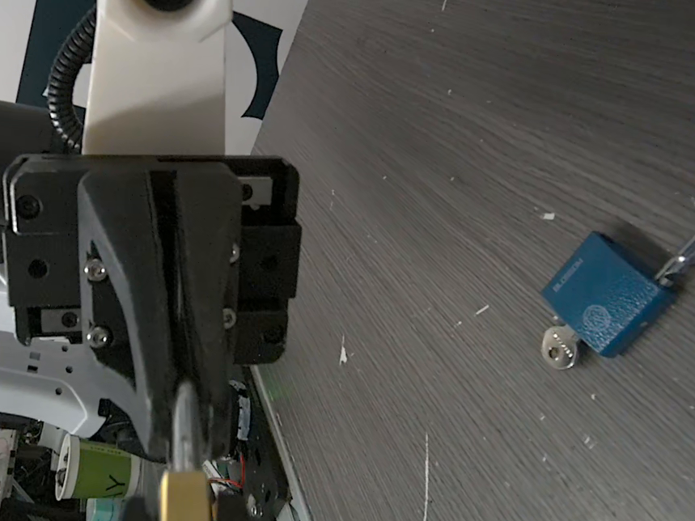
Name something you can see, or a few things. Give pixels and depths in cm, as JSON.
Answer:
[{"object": "shackle", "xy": [184, 424], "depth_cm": 10.4}, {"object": "key", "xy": [556, 347], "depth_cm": 28.6}]

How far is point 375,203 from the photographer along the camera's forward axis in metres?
0.43

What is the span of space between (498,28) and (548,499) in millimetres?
240

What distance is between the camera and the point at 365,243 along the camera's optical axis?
1.411 feet

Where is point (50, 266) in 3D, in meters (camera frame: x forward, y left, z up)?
(0.159, 0.096, -0.003)

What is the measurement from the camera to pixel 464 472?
323 mm

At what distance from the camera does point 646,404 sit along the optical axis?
10.25 inches

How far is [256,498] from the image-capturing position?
1.545ft

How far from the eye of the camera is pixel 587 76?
30.6 centimetres

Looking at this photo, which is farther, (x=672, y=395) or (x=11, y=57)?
(x=11, y=57)

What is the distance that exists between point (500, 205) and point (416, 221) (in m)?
0.07

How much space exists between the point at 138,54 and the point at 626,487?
0.793ft

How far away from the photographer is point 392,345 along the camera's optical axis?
0.39 m

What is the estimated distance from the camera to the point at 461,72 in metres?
0.38

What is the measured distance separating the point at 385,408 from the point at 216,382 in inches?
11.04

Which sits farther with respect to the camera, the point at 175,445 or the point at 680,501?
the point at 680,501

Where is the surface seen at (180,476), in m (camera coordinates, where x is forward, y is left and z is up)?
(0.080, 0.025, -0.030)

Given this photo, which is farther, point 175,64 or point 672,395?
point 672,395
